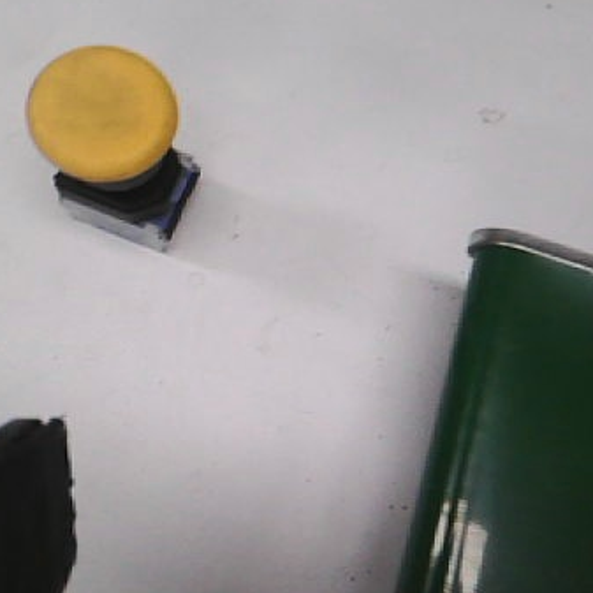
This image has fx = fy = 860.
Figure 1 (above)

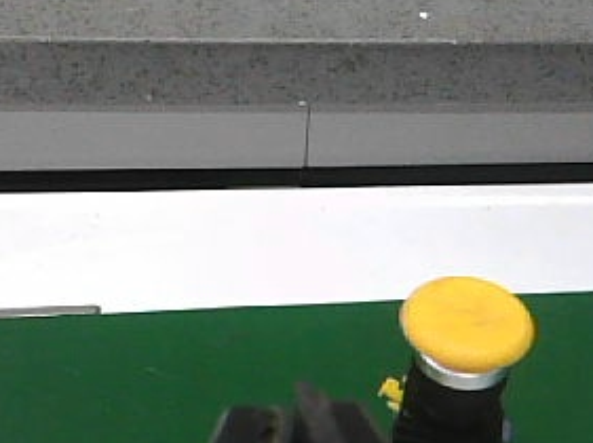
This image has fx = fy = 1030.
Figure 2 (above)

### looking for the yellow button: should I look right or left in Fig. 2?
right

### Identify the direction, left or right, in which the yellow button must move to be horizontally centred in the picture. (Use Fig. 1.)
right

